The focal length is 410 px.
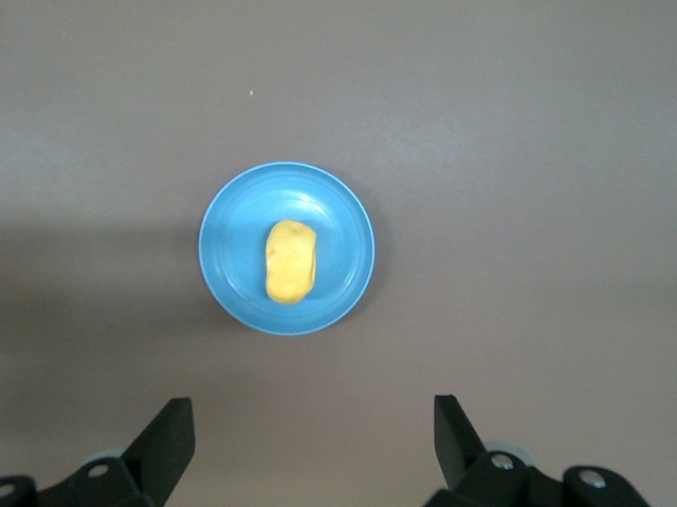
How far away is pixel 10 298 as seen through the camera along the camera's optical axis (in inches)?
19.22

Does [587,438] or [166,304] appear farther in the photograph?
[587,438]

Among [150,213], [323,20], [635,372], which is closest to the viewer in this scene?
[323,20]

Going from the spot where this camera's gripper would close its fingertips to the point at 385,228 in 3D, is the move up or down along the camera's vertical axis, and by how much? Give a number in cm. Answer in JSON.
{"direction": "up", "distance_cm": 9.1}

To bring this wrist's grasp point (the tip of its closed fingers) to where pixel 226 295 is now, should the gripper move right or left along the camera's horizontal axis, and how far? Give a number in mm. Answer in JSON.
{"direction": "left", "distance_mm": 121}

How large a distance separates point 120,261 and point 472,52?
467 millimetres

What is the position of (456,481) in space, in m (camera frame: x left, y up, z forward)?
(-0.033, -0.065, 0.116)

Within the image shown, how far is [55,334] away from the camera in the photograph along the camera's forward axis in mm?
497

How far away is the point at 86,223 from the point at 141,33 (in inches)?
8.72

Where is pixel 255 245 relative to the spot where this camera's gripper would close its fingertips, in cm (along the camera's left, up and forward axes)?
(8.8, 7.1, 31.0)

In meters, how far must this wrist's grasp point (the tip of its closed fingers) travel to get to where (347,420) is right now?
0.386

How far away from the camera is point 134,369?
50.5 cm

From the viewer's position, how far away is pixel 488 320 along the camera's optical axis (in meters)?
0.497

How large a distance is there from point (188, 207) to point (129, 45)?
18.3 centimetres

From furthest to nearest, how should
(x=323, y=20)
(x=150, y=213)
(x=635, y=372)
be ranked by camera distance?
(x=635, y=372), (x=150, y=213), (x=323, y=20)

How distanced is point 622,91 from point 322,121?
1.104ft

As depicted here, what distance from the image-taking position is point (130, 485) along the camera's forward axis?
9.9cm

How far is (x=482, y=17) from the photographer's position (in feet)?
1.436

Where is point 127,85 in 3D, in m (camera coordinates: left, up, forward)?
(0.235, 0.188, 0.447)

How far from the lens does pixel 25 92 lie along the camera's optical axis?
1.469 feet

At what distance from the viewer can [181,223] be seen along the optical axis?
18.68 inches

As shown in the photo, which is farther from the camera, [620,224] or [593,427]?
[593,427]

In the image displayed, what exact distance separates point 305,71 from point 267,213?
16.2cm

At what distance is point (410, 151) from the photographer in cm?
46.2

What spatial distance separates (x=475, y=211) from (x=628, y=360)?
27.6 cm

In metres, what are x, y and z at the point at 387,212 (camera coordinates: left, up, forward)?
(-0.054, 0.049, 0.473)

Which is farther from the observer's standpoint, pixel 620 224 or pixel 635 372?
pixel 635 372
